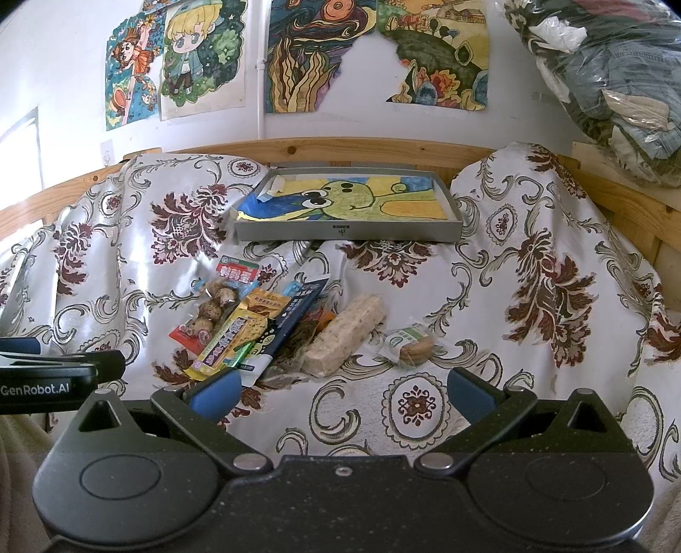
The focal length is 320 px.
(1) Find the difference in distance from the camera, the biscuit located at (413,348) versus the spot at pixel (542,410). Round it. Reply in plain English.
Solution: Roughly 23 cm farther from the camera.
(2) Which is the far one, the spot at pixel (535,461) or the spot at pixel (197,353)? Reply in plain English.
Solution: The spot at pixel (197,353) is farther.
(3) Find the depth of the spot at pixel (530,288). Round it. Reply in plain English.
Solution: 30 cm.
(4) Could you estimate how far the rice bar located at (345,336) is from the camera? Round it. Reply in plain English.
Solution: Roughly 33 cm.
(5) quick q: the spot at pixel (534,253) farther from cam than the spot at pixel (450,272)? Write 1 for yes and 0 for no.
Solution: 0
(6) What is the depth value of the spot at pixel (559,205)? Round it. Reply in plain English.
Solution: Depth: 36 cm.
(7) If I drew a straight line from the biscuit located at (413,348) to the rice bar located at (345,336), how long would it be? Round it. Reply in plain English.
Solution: Close to 7 cm.
